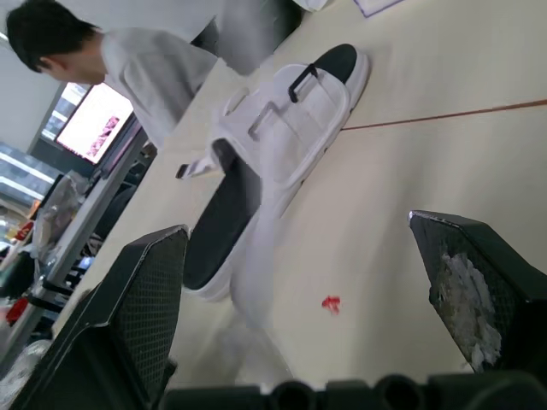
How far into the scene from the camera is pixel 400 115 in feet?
0.801

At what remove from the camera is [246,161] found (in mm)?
266

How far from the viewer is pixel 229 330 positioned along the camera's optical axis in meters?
0.254

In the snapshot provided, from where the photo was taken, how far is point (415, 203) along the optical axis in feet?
0.637

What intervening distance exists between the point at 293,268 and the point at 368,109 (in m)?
0.144

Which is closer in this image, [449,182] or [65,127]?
[449,182]

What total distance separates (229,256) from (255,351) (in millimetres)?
81

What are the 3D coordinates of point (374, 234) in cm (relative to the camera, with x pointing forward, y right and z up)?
(20.4, 6.0, -1.6)

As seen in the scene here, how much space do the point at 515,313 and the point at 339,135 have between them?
24.0 cm

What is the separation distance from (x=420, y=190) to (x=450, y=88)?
82mm

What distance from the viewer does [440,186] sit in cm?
18.8

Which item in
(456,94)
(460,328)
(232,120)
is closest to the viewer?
(460,328)

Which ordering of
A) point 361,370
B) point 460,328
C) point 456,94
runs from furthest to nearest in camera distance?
point 456,94 → point 361,370 → point 460,328

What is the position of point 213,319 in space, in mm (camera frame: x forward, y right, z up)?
(274, -51, -91)

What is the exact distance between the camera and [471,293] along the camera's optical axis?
7.2 centimetres

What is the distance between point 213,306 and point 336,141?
17.4 cm

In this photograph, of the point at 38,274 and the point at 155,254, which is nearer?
the point at 155,254

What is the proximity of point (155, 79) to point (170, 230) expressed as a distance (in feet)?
2.909

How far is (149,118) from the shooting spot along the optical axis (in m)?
0.929

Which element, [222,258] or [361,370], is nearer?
[361,370]

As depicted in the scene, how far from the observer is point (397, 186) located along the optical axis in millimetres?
210

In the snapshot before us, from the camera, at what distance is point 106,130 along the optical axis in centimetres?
140.8

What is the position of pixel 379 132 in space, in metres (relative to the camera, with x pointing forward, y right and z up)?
(0.252, 0.078, 0.057)
